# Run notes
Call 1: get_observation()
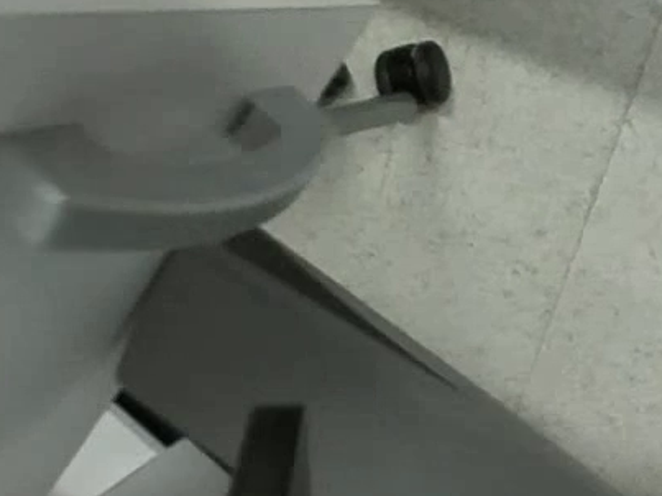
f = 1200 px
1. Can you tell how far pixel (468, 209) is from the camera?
around 101.0 cm
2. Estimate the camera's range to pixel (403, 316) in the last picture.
around 105.0 cm
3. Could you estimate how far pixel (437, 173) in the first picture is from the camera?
around 101.6 cm
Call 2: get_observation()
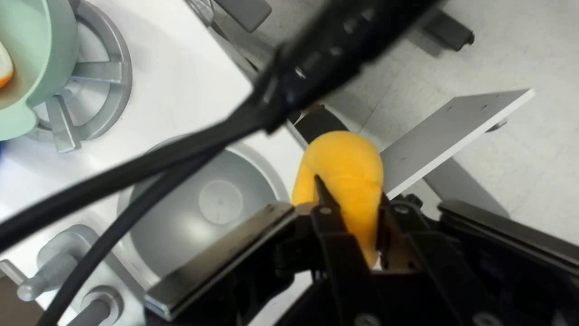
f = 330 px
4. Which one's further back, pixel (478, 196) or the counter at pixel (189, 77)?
pixel (478, 196)
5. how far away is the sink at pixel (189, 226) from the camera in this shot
around 33.4 cm
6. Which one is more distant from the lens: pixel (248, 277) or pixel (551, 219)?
pixel (551, 219)
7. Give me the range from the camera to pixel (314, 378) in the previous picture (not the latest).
around 38.0 cm
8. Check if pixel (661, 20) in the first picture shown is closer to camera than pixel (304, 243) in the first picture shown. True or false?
true
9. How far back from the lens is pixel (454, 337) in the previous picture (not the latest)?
around 103.5 cm
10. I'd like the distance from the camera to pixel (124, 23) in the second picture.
around 28.6 cm
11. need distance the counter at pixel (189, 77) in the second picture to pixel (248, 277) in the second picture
around 23.0 cm
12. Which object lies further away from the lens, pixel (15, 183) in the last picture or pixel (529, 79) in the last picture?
pixel (529, 79) in the last picture
